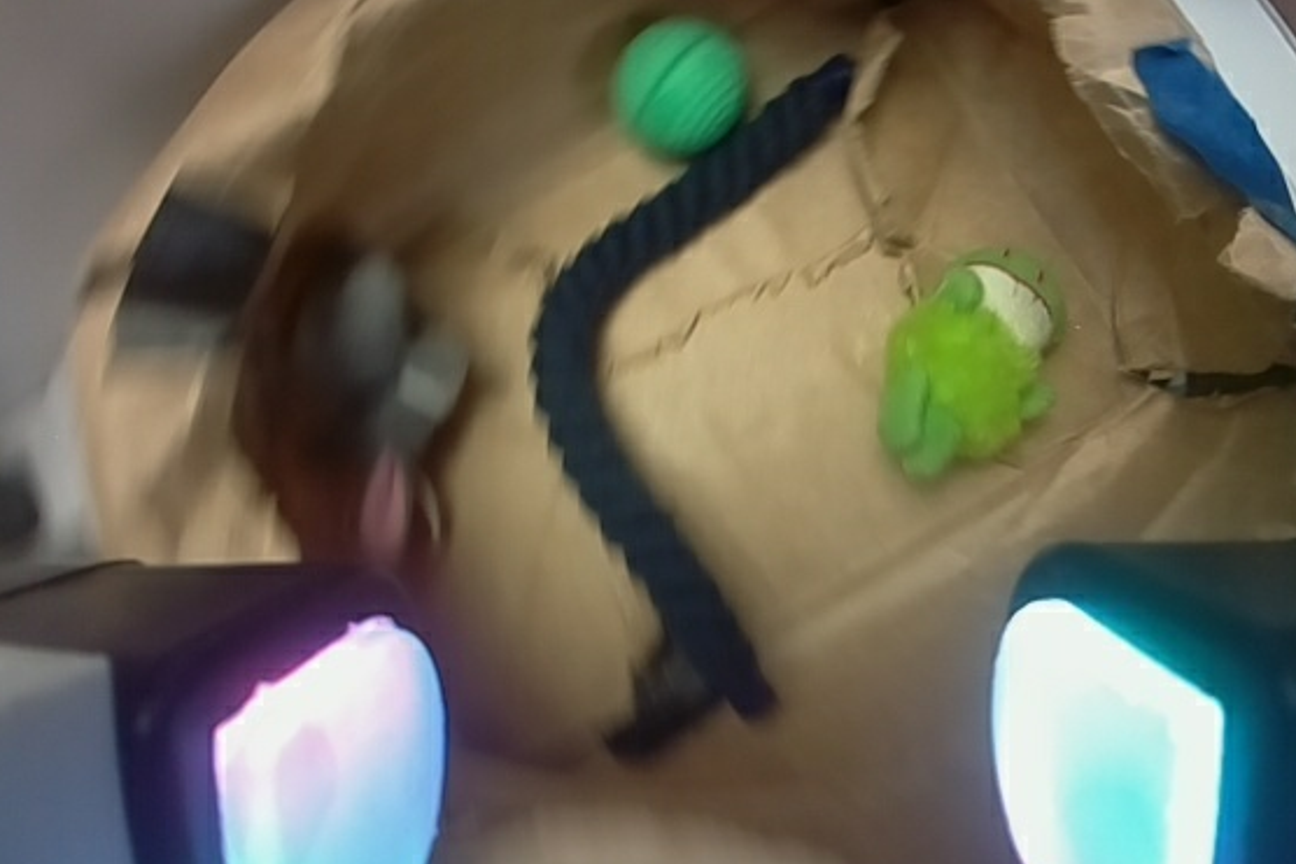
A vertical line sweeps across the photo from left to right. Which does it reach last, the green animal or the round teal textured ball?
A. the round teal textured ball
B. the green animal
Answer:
B
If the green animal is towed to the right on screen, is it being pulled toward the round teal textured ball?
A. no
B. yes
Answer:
A
